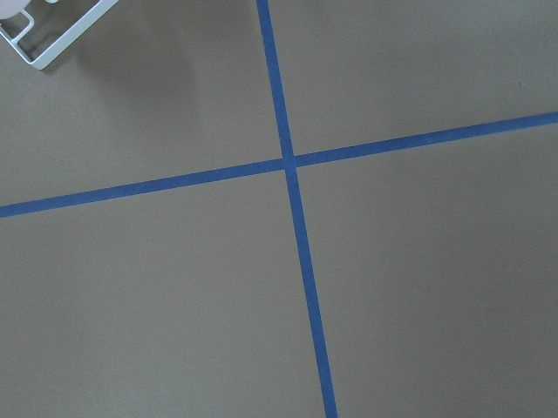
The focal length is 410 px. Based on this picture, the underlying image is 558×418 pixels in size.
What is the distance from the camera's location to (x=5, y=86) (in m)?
0.355

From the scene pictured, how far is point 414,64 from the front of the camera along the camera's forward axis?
0.342 metres

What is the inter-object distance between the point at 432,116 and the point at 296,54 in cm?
12.6

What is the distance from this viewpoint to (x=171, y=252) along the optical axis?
348mm

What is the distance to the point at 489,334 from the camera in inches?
13.27

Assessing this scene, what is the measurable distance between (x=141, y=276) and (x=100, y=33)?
21.4cm

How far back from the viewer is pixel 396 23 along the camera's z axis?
0.343 metres

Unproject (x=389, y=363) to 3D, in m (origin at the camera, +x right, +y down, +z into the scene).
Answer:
(0.092, 0.128, 0.340)

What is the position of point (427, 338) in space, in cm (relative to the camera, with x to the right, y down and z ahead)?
(12.4, 10.6, 33.9)

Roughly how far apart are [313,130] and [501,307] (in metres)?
0.216

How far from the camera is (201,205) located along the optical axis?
34.7cm

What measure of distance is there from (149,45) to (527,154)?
0.333 meters

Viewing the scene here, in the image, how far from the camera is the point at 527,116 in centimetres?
33.8

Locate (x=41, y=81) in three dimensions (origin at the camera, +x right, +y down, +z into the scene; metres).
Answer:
(-0.208, -0.114, 0.353)

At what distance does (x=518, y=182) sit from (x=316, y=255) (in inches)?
7.05

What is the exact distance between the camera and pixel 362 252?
34.2 cm

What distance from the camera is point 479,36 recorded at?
0.340 meters

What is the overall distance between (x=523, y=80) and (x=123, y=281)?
0.379 metres
